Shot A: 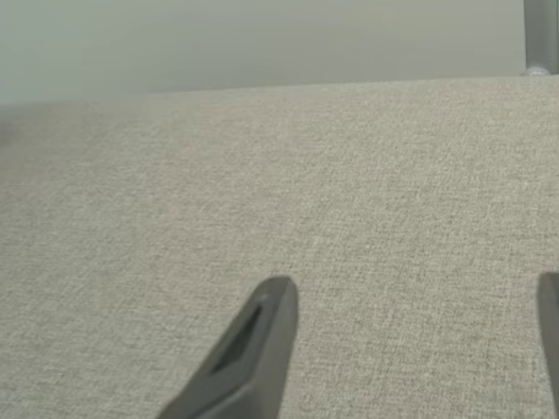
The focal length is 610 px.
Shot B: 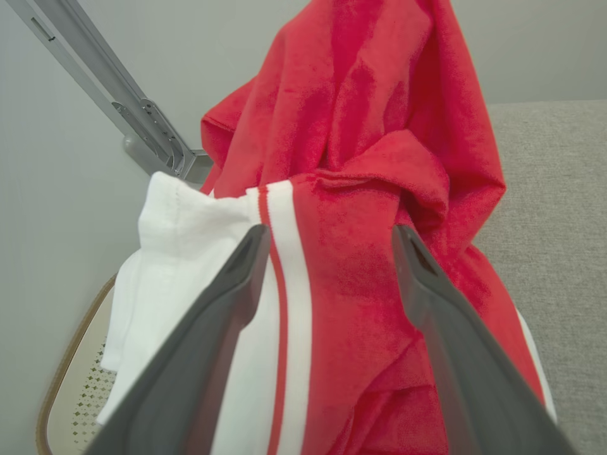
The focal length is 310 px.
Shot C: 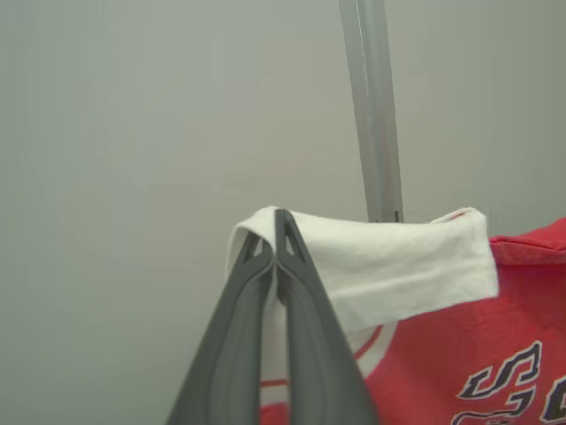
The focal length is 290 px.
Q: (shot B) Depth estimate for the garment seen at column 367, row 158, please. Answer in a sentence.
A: The z-distance from the camera to the garment seen at column 367, row 158 is 11.9 cm.
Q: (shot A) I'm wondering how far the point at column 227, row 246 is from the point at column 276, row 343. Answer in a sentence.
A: The point at column 276, row 343 and the point at column 227, row 246 sit about 18.6 cm from each other.
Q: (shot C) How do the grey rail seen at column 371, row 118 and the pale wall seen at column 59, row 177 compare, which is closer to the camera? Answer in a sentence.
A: Of the grey rail seen at column 371, row 118 and the pale wall seen at column 59, row 177, the lower depth value goes to the pale wall.
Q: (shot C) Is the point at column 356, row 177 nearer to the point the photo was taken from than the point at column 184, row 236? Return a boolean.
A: False
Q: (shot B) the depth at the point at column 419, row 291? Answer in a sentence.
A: The point at column 419, row 291 has a depth from the camera of 8.1 cm.
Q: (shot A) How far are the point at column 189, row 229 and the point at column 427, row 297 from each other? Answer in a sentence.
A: The real-world distance between the point at column 189, row 229 and the point at column 427, row 297 is approximately 12.8 cm.
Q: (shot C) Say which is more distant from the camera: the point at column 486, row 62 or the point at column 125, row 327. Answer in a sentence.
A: Ranking the point at column 486, row 62 and the point at column 125, row 327 by depth, the farther comes out as the point at column 486, row 62.
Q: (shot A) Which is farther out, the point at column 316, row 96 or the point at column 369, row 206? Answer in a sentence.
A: Measured from the camera, the farther of the point at column 316, row 96 and the point at column 369, row 206 is the point at column 316, row 96.
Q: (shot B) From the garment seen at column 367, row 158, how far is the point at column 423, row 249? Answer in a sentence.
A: Measured point to point, the garment seen at column 367, row 158 and the point at column 423, row 249 are 4.4 cm apart.
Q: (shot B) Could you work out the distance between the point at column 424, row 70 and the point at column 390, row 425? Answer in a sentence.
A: The straight-line distance between the point at column 424, row 70 and the point at column 390, row 425 is 14.8 cm.
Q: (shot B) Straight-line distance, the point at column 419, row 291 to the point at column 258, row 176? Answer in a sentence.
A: A string stretched from the point at column 419, row 291 to the point at column 258, row 176 would measure 8.1 cm.
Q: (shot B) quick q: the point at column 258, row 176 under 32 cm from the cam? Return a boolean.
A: True
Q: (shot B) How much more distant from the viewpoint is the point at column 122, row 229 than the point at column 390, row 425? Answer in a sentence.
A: Measured from the camera, the point at column 122, row 229 sits behind the point at column 390, row 425 by 44.8 cm.
